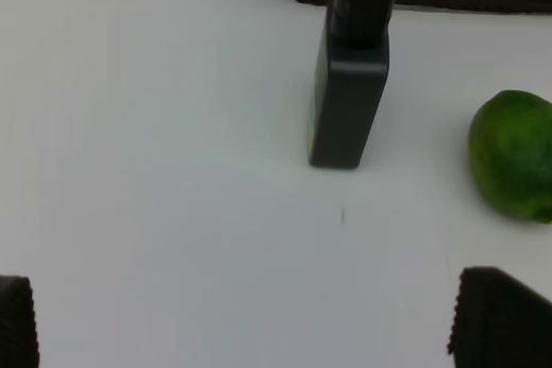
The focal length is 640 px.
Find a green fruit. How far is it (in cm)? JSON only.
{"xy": [518, 154], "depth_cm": 38.2}
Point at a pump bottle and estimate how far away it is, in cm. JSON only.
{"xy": [349, 87], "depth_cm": 35.8}
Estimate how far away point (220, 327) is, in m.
0.37
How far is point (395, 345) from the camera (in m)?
0.37
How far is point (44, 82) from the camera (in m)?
0.47
